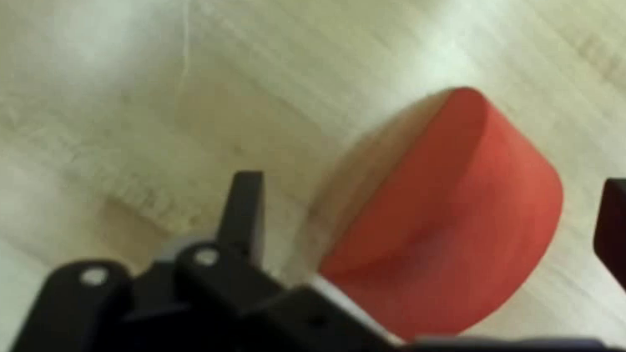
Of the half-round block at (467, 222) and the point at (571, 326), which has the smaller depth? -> The half-round block at (467, 222)
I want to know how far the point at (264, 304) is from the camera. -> Around 9.5 cm
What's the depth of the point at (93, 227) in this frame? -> Around 18.5 cm
